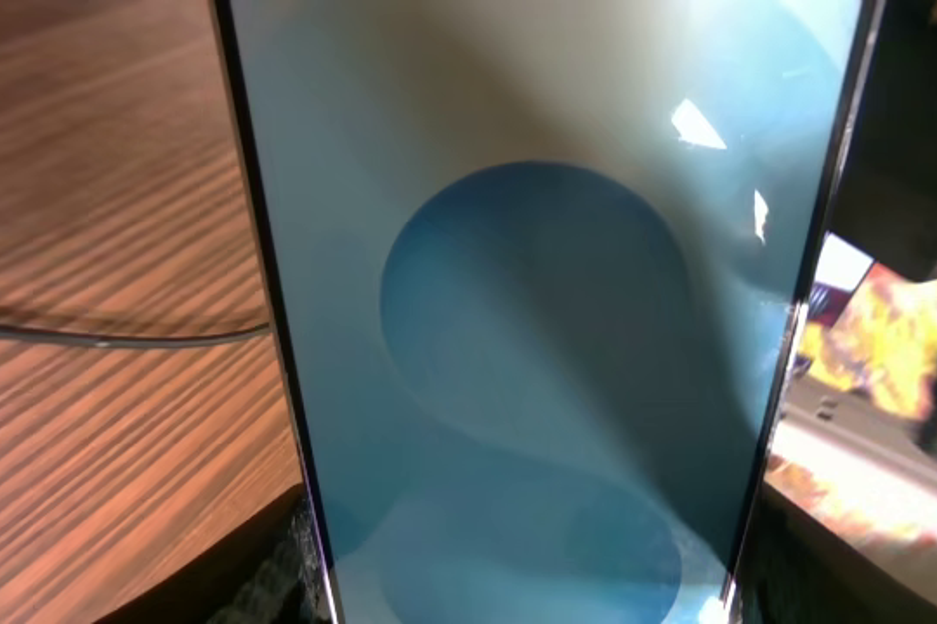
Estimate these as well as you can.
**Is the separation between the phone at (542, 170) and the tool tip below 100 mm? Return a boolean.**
True

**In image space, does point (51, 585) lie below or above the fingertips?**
Below

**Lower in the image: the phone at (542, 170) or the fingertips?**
The fingertips

